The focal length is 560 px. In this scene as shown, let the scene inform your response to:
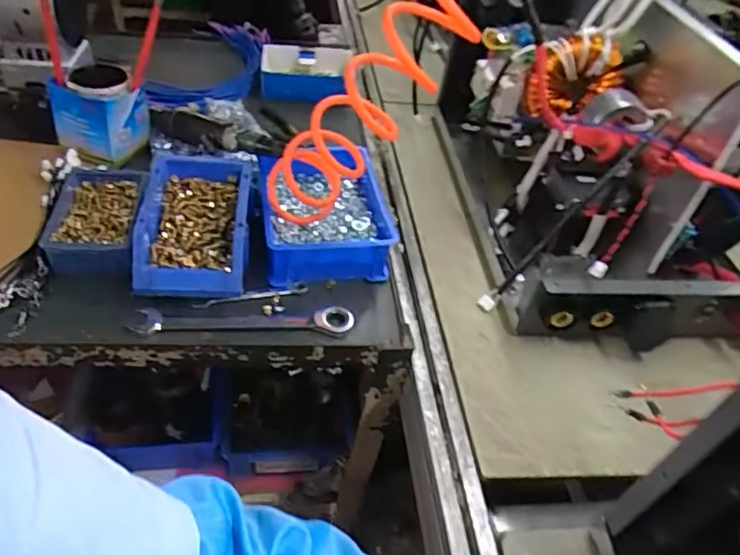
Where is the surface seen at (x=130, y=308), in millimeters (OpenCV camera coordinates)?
(-257, 33, 579)

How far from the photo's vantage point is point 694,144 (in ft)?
1.88

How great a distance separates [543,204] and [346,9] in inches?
29.37

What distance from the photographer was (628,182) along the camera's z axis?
2.084 ft

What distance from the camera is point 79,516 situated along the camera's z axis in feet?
0.73

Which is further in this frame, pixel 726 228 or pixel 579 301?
pixel 726 228

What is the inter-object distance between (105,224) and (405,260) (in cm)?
37.4

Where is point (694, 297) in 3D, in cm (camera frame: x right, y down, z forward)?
(34.5, 2.2, 62.4)

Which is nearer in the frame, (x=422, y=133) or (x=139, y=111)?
(x=139, y=111)

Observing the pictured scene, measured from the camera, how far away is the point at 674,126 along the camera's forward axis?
0.61 meters

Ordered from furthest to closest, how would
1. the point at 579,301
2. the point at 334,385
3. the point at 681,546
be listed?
1. the point at 334,385
2. the point at 579,301
3. the point at 681,546

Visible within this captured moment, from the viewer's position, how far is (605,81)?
2.212 ft

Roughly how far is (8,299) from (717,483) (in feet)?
2.08

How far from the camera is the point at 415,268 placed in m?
0.72

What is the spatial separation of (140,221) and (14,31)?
406 millimetres

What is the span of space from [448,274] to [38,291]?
18.10 inches

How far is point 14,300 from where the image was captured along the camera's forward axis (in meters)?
0.56

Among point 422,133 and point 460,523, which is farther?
point 422,133

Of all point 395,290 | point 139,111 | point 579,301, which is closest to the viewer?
point 579,301

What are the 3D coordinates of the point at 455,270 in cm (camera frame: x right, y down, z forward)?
(10.1, -0.9, 67.9)

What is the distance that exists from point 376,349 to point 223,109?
1.468 feet

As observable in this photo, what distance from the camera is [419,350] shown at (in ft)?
2.01

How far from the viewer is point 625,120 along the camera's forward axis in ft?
2.04
